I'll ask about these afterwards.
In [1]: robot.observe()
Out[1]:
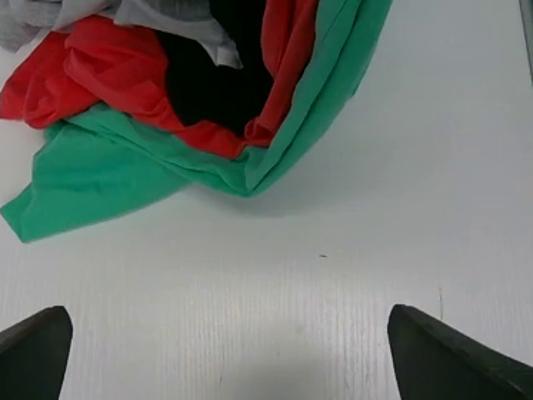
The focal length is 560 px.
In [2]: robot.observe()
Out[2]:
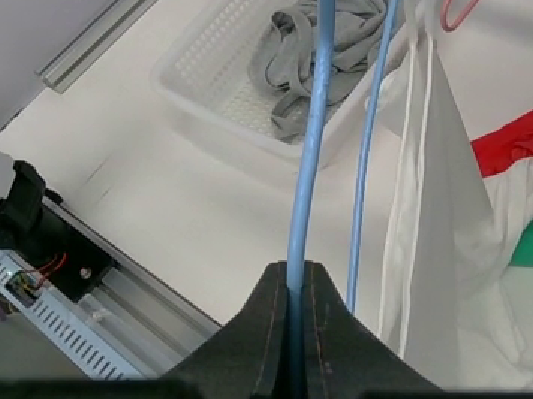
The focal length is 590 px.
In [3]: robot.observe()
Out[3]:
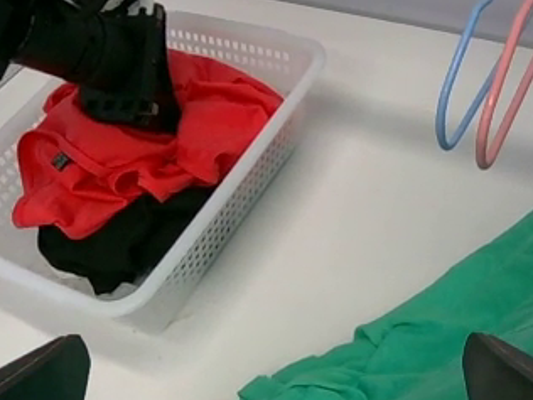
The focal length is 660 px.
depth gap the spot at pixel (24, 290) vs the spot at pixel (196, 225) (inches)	5.2
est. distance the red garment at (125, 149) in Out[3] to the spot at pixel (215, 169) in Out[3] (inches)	3.2
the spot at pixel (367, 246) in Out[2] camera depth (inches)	25.5
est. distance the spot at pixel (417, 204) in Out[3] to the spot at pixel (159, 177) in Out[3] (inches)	9.7
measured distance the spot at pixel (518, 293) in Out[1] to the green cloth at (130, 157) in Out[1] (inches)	11.9
